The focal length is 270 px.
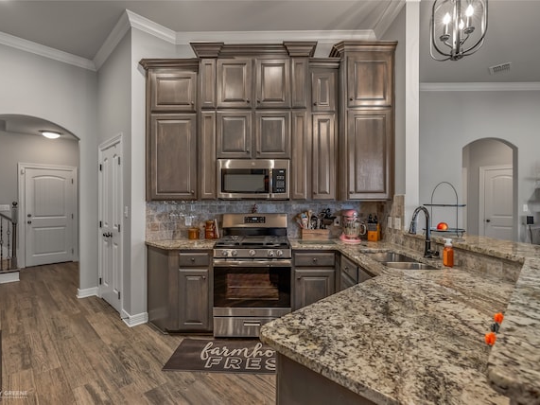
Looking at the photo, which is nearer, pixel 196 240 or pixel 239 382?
pixel 239 382

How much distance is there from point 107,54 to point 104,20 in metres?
0.54

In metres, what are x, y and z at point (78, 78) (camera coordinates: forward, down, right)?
(3.66, -1.69, -2.62)

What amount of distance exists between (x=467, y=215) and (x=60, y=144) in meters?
9.41

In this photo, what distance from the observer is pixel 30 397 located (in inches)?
73.2

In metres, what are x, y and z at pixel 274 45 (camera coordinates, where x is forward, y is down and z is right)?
(2.95, -1.68, 0.05)

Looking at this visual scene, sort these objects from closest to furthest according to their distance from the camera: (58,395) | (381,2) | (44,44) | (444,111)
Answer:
(58,395), (381,2), (44,44), (444,111)

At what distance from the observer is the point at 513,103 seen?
15.9 ft

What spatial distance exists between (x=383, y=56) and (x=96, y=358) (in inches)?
157

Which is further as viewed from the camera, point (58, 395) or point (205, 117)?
point (205, 117)

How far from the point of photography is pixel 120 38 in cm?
316

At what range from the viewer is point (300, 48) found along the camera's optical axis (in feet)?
9.62

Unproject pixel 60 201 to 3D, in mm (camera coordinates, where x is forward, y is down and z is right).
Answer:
(5865, -32, -4581)

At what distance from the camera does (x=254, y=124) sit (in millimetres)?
3000

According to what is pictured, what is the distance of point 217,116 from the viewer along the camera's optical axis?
2.99 m

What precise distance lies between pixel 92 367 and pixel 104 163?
243 cm

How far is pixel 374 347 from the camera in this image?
2.60ft

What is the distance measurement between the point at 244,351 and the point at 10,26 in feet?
14.2

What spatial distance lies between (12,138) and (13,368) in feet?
17.4

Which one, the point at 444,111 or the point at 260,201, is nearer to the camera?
the point at 260,201

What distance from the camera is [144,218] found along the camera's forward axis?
3030mm

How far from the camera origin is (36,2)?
2676 mm

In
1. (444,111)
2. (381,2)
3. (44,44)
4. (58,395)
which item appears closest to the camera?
(58,395)
